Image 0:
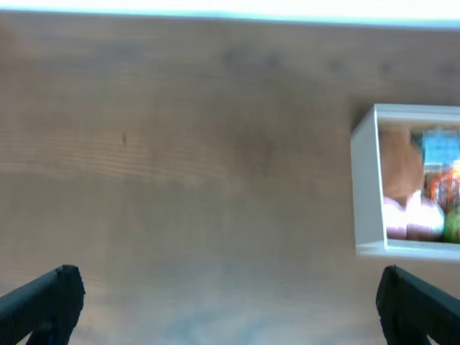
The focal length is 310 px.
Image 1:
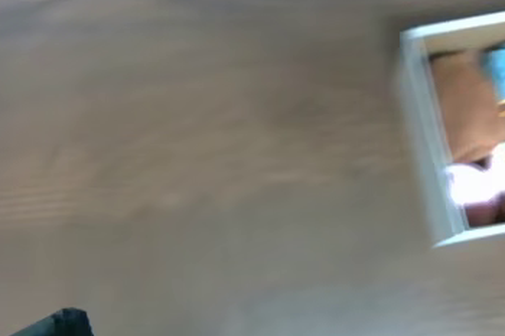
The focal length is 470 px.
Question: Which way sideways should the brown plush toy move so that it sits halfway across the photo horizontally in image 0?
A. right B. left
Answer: B

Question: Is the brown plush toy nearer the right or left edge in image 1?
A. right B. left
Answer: A

